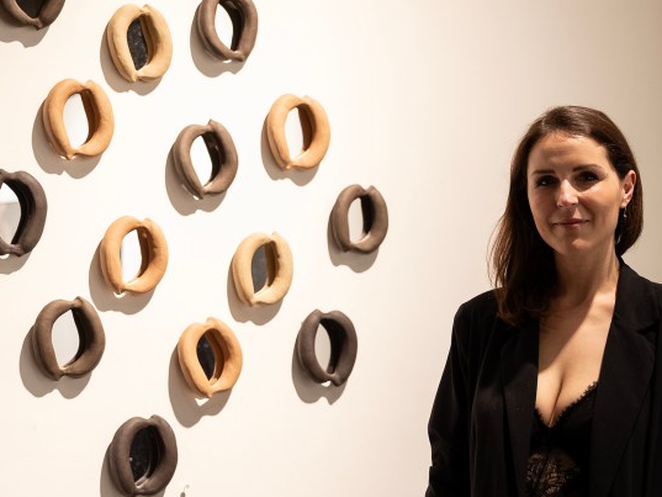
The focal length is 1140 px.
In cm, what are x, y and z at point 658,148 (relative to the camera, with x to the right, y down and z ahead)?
(82, -25, 288)

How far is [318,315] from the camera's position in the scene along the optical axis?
2.12 m

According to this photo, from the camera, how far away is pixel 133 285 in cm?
187

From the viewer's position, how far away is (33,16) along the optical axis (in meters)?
1.80

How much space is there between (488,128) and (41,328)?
1138 mm

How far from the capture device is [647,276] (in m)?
2.84

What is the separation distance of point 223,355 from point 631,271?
71cm

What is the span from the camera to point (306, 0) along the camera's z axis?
216 centimetres

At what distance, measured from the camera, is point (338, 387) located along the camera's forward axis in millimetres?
2186

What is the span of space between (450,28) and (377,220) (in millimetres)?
469

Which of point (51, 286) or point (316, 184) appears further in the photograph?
point (316, 184)

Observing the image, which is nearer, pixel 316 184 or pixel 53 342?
pixel 53 342

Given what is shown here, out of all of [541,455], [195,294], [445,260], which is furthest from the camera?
[445,260]

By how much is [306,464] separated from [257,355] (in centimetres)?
24

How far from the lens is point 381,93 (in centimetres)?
228

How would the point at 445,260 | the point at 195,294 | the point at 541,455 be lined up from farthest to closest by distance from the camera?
the point at 445,260
the point at 195,294
the point at 541,455

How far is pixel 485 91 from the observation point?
248 centimetres

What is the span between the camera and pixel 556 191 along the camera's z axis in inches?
66.4

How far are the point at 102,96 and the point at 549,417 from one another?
864mm

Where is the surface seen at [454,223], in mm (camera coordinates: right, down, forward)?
(260, -52, 2412)

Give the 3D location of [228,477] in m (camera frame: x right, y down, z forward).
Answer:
(-0.18, 0.40, 2.00)

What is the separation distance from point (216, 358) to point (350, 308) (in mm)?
328
